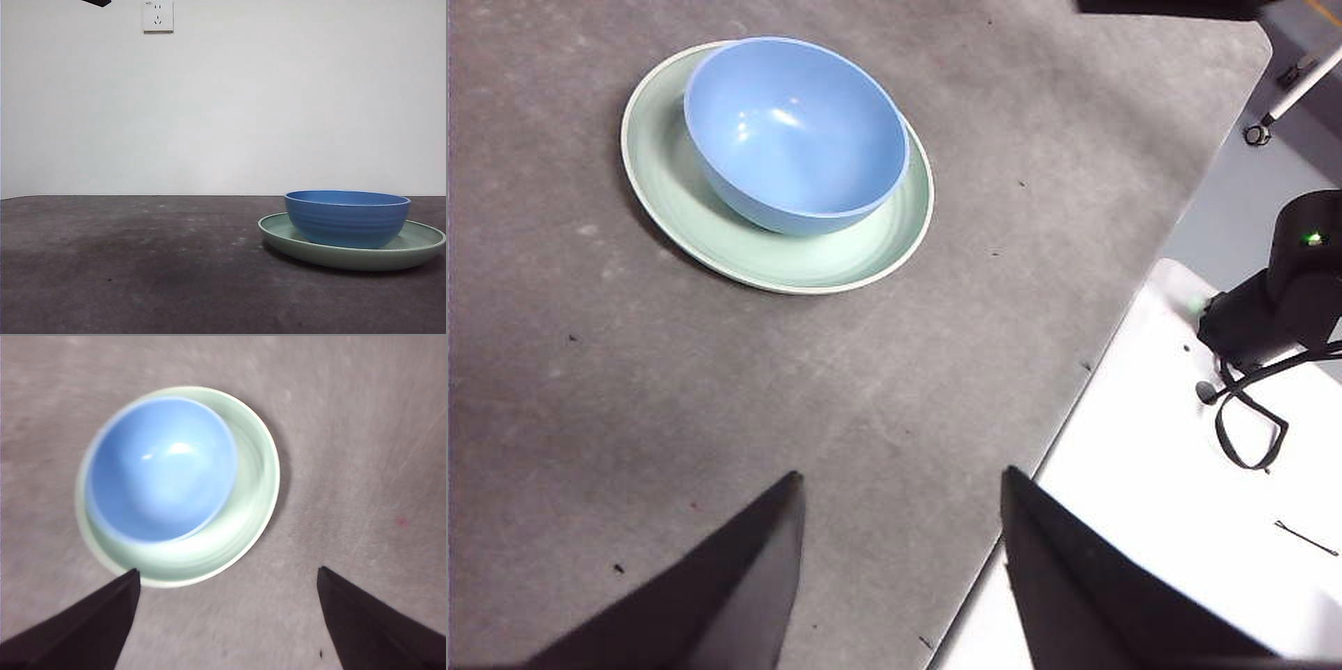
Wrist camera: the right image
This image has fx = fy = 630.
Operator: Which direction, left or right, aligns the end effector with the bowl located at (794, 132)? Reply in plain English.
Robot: Should be left.
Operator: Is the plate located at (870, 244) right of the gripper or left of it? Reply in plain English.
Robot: Going by the photo, left.
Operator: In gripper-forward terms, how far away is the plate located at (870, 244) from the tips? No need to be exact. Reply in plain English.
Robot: Estimated 31 cm.
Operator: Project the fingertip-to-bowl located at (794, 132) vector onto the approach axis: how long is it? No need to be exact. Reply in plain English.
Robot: The bowl located at (794, 132): 36 cm.
